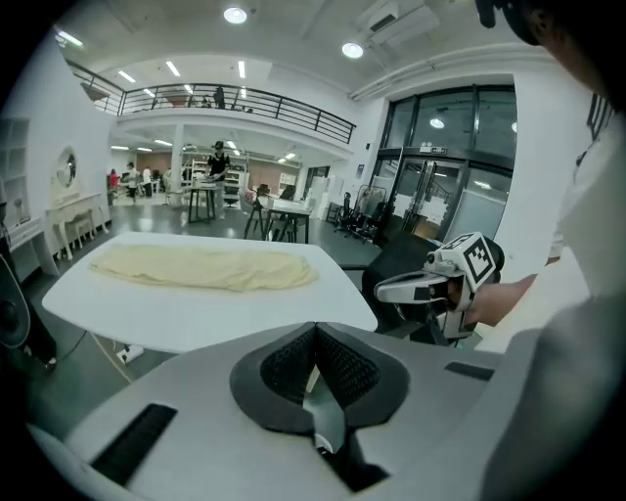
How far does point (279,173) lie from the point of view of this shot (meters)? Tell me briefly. In this image, the depth of point (279,173) is roughly 6.176 meters.
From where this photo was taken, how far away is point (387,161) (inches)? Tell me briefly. Seen from the camera, point (387,161) lies at a depth of 146.1 inches.
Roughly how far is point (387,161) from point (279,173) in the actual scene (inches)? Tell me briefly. The distance of point (387,161) from point (279,173) is about 179.4 inches.
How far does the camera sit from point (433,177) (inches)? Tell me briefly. Point (433,177) sits 98.8 inches from the camera.
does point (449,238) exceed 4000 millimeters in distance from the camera no
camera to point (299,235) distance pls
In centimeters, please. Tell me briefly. The camera sees point (299,235) at a depth of 340.1 centimeters.
